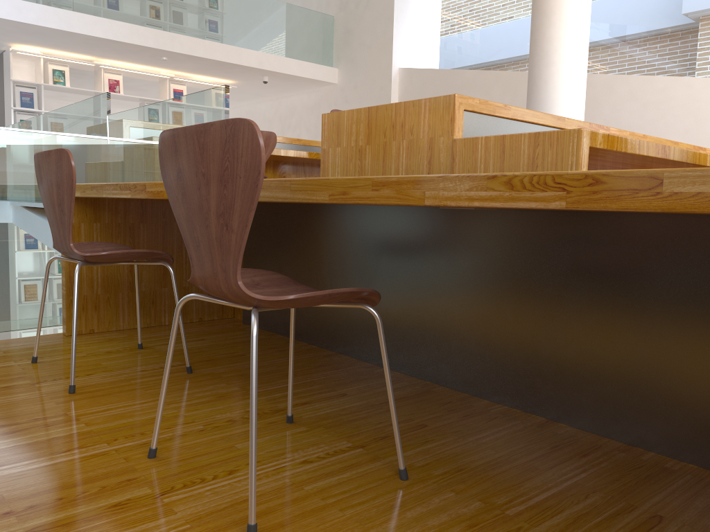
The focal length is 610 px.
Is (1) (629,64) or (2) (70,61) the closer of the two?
(1) (629,64)

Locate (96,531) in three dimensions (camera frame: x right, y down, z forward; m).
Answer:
(-0.43, 0.44, 1.03)

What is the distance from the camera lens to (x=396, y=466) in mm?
1320

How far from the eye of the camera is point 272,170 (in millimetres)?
4998

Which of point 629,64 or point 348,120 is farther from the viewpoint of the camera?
point 629,64

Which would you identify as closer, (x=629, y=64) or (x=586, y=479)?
(x=586, y=479)

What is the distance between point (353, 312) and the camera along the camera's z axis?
223cm

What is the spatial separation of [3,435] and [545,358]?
4.43ft

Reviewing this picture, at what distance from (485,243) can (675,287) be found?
0.54m

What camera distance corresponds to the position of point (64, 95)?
10781mm

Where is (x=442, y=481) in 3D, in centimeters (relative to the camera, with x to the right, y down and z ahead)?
(18, 44, 126)

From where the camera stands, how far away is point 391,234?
2066mm

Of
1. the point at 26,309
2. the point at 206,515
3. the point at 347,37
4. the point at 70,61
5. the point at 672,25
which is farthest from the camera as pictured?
the point at 347,37

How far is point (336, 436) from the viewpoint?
148cm

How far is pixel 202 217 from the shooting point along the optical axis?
1132 millimetres

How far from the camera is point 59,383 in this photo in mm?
1838

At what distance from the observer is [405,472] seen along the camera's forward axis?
49.3 inches

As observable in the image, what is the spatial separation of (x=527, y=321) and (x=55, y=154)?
1.41m

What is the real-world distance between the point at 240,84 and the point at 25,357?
788cm

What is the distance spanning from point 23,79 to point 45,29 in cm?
143

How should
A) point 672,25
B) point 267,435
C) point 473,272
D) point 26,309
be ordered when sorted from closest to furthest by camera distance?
point 267,435 → point 473,272 → point 26,309 → point 672,25

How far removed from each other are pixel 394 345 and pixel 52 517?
1217 mm

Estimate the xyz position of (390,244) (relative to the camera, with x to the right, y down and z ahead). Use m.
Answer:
(0.12, -0.07, 2.07)
